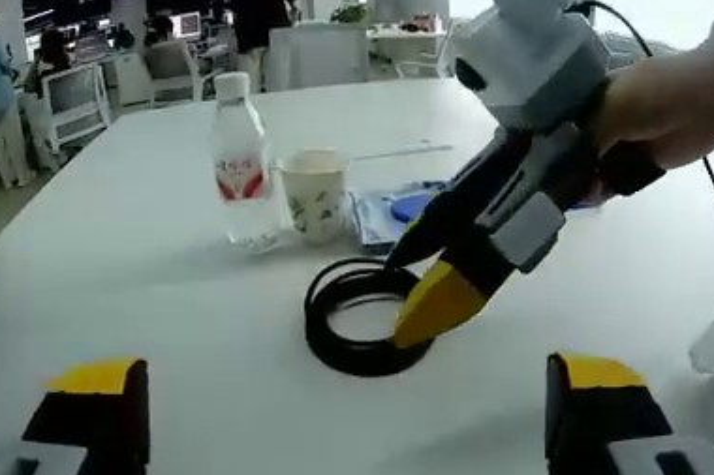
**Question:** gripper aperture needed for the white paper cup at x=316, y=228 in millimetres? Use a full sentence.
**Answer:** The real width of the white paper cup at x=316, y=228 is roughly 56 millimetres.

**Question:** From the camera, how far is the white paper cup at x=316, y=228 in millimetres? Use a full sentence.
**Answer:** The white paper cup at x=316, y=228 sits 392 millimetres from the camera.

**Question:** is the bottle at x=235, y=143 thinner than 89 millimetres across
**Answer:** yes

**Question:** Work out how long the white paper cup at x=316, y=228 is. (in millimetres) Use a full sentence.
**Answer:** Based on the photo, the length of the white paper cup at x=316, y=228 is estimated at 99 millimetres.

